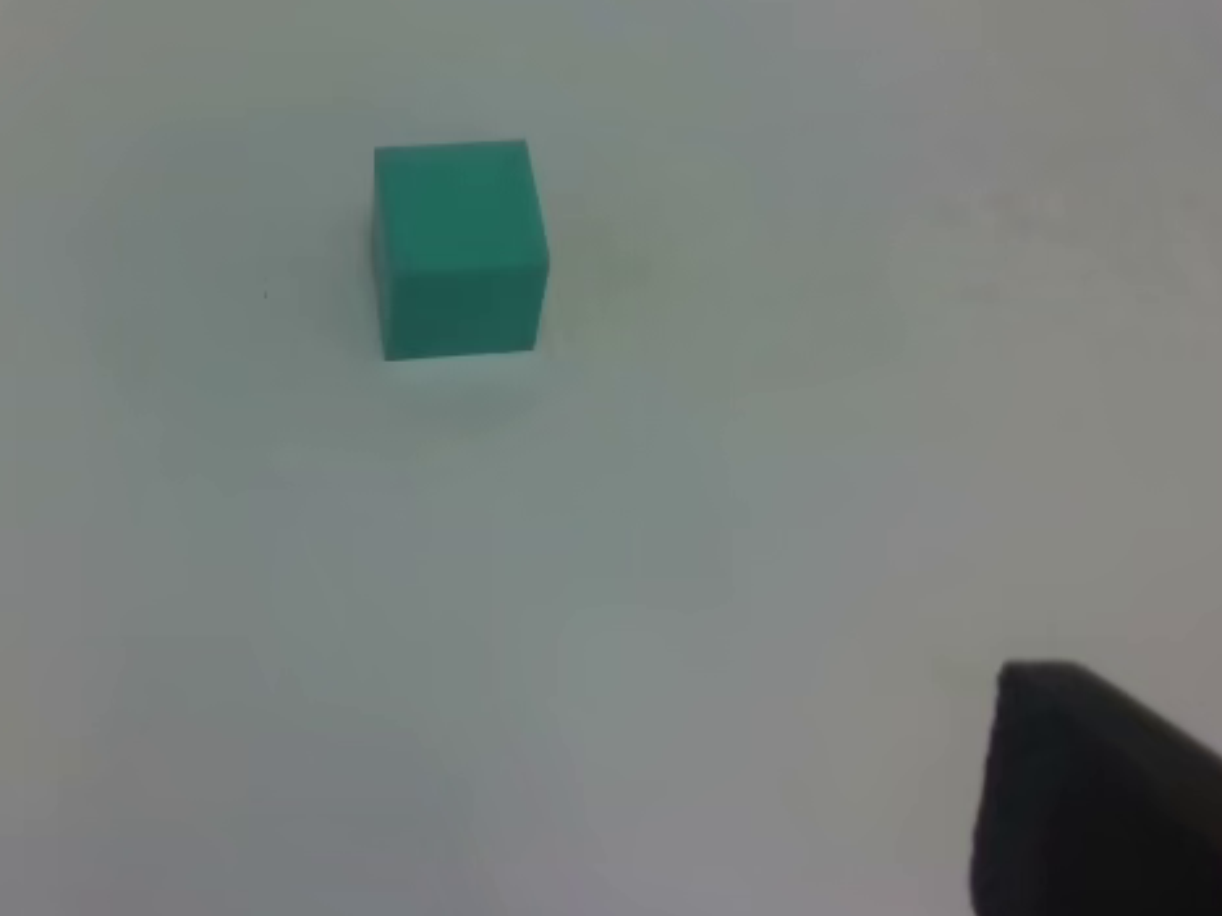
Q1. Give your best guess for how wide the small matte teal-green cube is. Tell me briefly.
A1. Probably around 42 mm.

